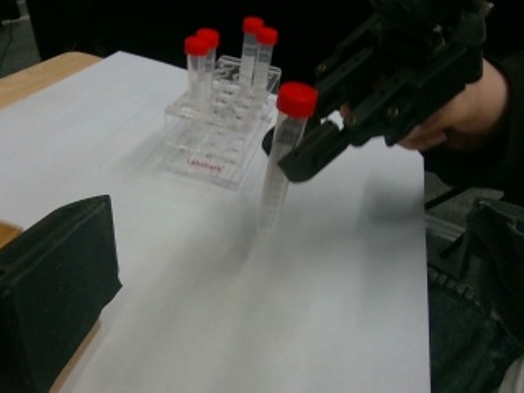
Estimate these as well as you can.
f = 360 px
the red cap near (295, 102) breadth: 2.1cm
